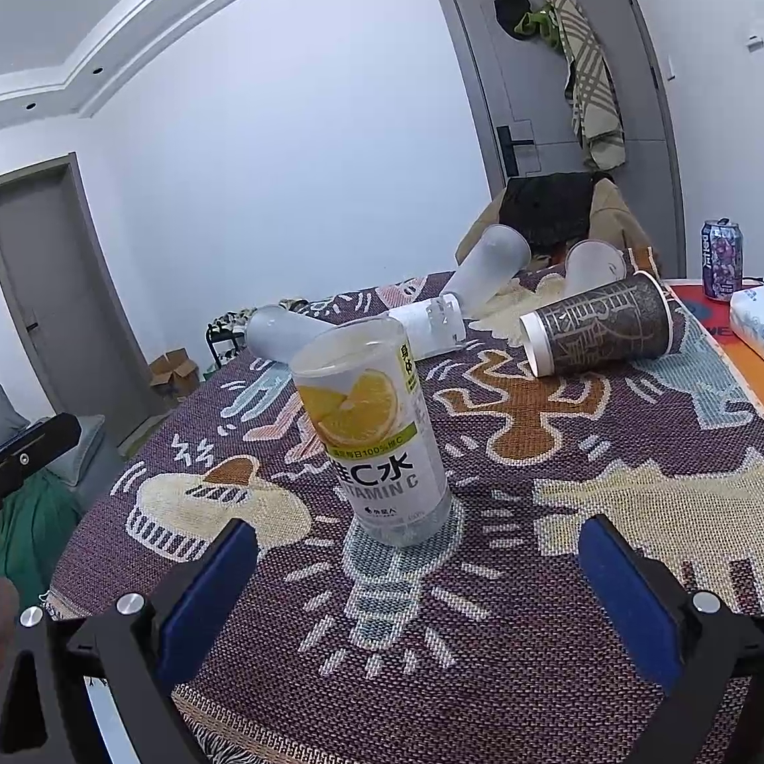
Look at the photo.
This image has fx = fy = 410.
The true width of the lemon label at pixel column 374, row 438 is 5.6 centimetres.
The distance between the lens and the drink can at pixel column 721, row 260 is 41.8 centimetres.
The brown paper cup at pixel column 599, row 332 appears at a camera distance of 33.3 centimetres.
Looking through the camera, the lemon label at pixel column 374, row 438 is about 19.8 centimetres away.
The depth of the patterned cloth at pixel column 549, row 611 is 18.5 centimetres.
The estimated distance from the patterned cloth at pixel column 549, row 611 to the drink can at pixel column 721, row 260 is 52.0 centimetres.
